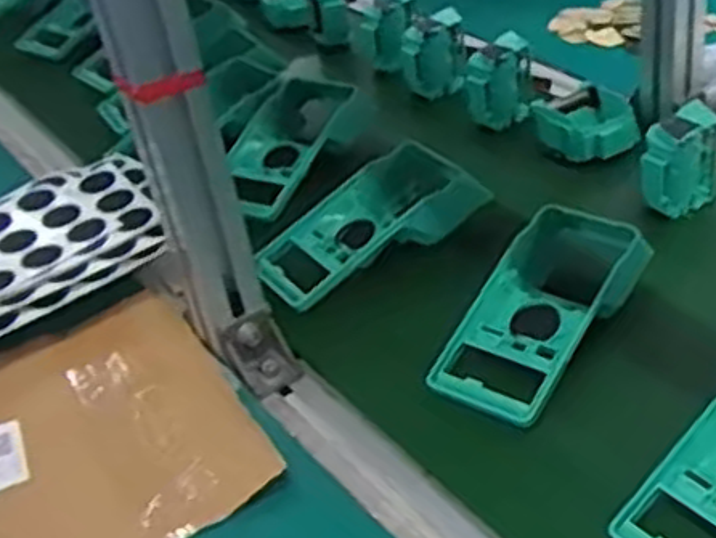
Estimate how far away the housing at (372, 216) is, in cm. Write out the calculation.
Opposite edges: (271, 291), (459, 166)
Real size ≈ 17.7 cm
Size in the image = sqrt((459 - 271)^2 + (291 - 166)^2) = 226 px
Focal length ≈ 980 px
Depth = focal length * real size / size in the image = 980 * 17.7 / 226 = 76.8 cm
